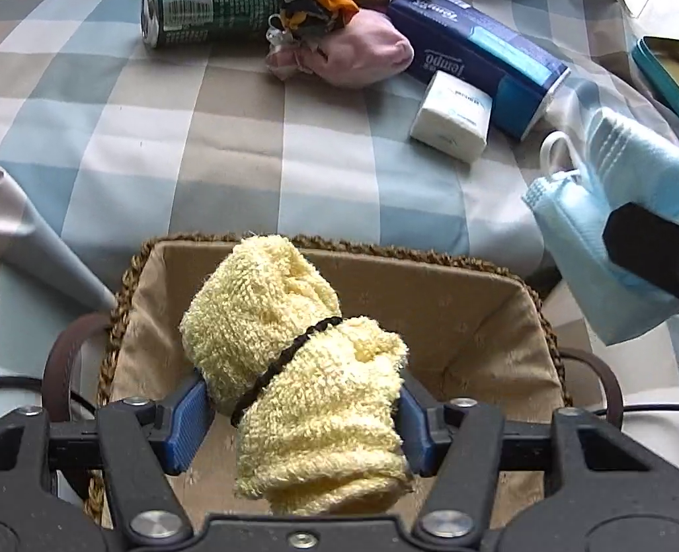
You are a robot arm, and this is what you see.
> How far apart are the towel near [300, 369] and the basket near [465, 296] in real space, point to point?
approx. 196 millimeters
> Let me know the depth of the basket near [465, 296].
approx. 298 millimeters
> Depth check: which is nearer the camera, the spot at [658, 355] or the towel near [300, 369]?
the towel near [300, 369]
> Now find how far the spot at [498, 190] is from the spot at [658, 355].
approx. 167 millimeters
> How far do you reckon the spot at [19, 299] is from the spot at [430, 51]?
approx. 367 millimeters
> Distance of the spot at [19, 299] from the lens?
approx. 213 millimeters
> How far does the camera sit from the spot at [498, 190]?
approx. 351 millimeters
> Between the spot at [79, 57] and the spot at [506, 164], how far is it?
approx. 355 millimeters
